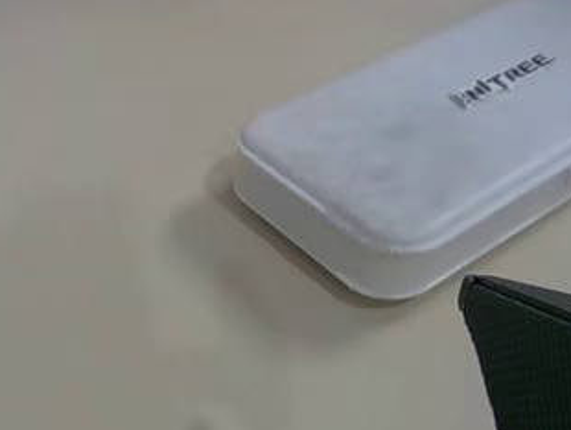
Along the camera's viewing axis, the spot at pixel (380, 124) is 242 millimeters out.
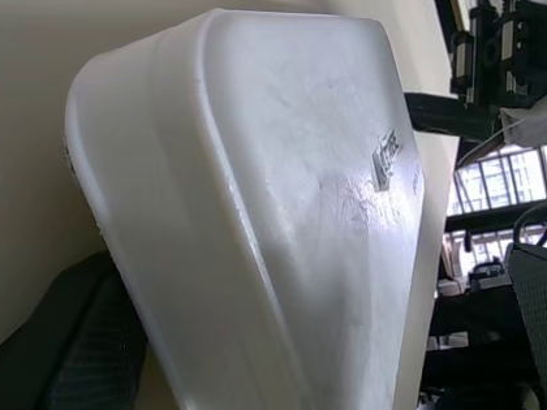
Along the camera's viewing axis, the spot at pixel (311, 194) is 89 millimeters out.
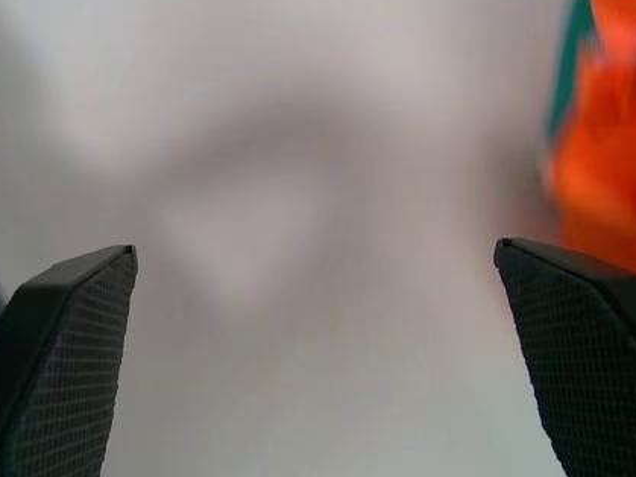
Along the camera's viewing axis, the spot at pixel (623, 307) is 73 millimeters out.
